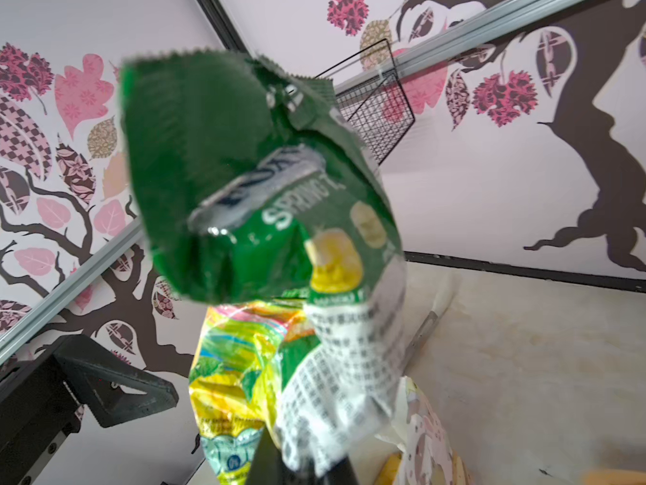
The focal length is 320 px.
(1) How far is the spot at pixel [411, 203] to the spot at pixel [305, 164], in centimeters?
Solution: 72.7cm
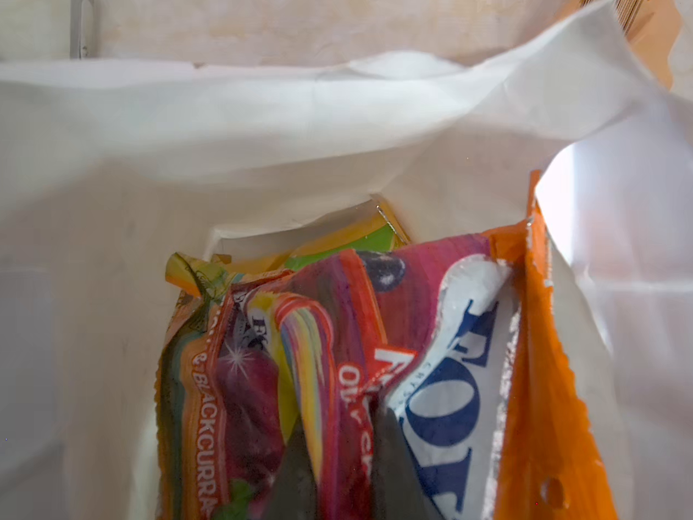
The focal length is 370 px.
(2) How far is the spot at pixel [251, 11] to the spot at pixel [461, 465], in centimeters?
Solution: 35.7cm
